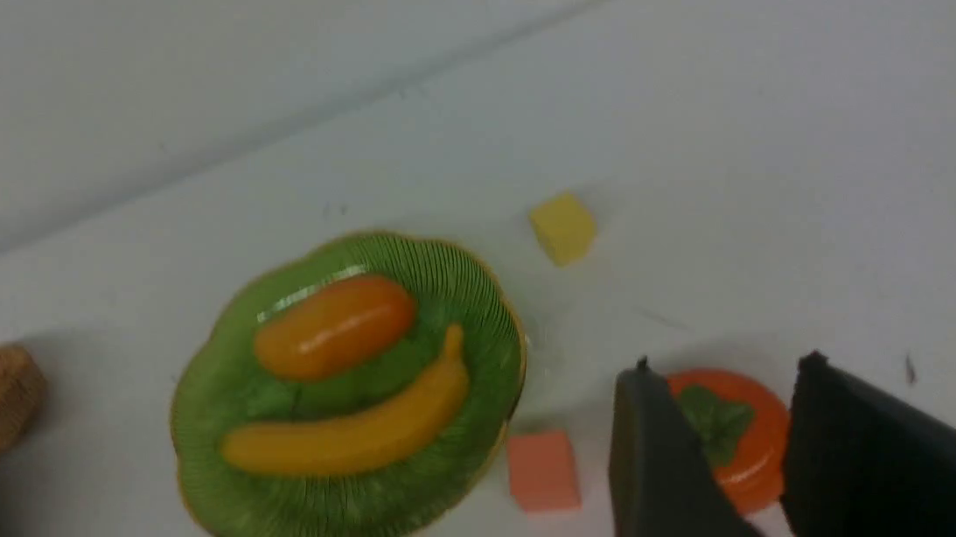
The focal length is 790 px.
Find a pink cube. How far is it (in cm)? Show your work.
Location: (539, 452)
Edges: (510, 477), (575, 468)
Size in pixels = sqrt((575 - 510)**2 + (477 - 468)**2) = 66 px
Physical size ~ 3.6 cm
Depth = focal length * physical size / size in pixels = 790 * 3.6 / 66 = 43.1 cm
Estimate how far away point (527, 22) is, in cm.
73.9
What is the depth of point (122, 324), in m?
0.680
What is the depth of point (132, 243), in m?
0.741
